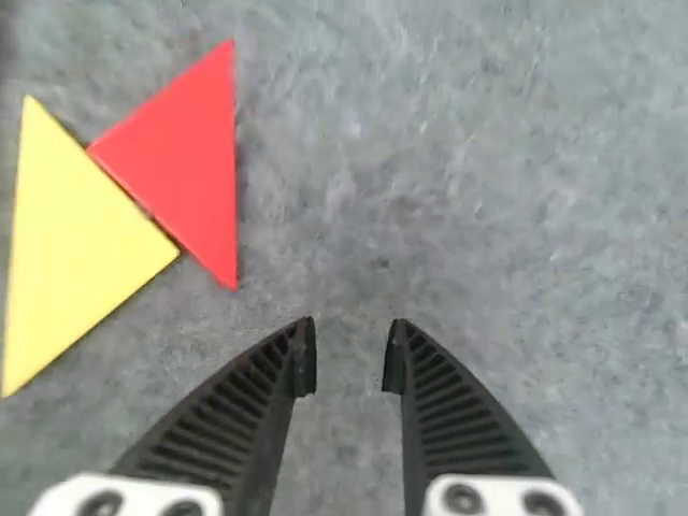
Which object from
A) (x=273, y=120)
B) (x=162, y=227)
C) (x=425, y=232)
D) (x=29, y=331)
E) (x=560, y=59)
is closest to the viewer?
(x=29, y=331)

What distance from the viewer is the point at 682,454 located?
296mm

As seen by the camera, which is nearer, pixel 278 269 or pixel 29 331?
pixel 29 331

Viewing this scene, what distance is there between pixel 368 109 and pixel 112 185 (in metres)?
0.111

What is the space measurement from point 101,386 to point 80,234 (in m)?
0.052

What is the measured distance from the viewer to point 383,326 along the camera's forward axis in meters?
0.213

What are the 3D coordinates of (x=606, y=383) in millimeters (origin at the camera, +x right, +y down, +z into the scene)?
(148, 73, 271)

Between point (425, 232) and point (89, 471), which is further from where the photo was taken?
point (425, 232)

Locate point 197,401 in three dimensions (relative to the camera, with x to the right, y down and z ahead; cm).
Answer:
(-2.7, 2.9, 9.4)

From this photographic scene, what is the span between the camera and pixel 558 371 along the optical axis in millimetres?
256

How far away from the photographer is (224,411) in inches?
3.69

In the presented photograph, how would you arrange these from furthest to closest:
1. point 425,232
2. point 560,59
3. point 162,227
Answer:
point 560,59
point 425,232
point 162,227

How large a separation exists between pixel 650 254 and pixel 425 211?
16.3 centimetres

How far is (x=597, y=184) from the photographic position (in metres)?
0.278

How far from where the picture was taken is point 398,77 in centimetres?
22.6

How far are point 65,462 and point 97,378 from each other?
28 mm

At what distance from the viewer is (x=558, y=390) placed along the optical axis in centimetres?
25.5

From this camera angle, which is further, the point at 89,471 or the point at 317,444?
the point at 317,444

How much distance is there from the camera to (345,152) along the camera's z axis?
0.697 ft

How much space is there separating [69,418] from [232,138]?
0.114 metres

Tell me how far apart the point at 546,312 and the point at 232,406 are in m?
0.207

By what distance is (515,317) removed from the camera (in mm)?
246

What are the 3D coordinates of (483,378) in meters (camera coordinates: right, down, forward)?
(0.069, 0.062, 0.236)
